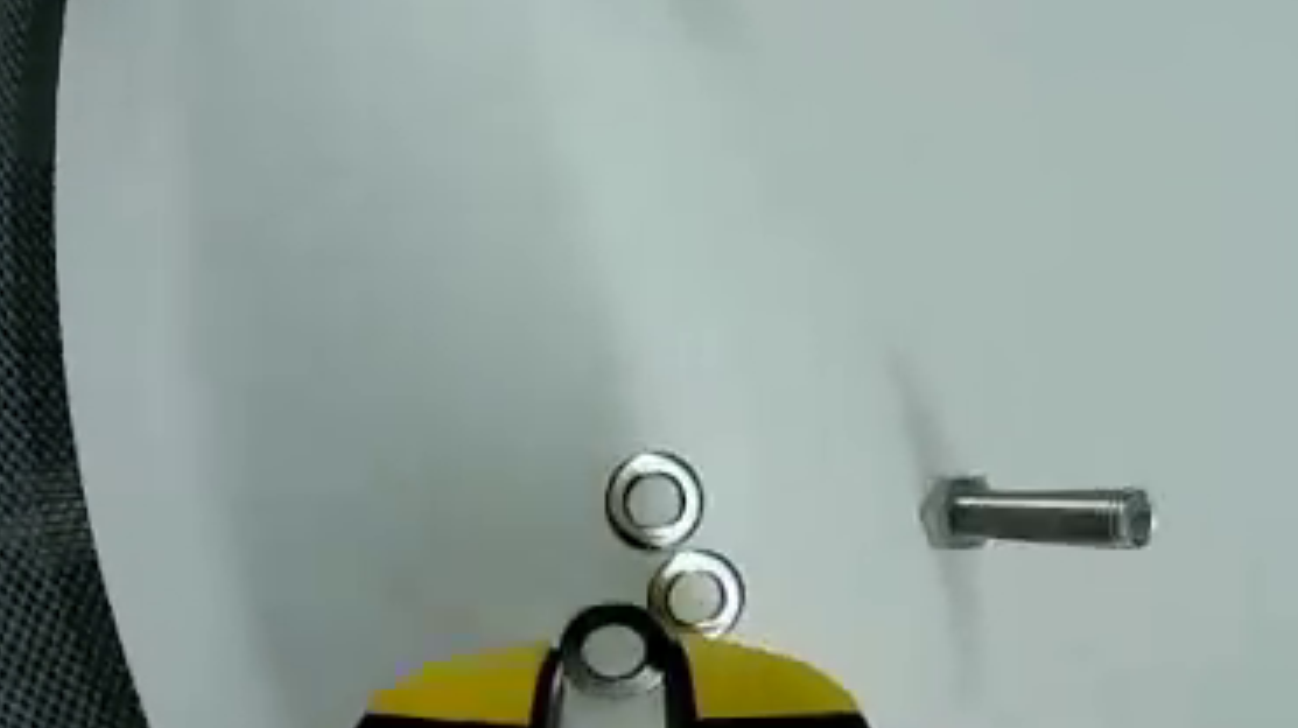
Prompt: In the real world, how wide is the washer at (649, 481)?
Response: 19 mm.

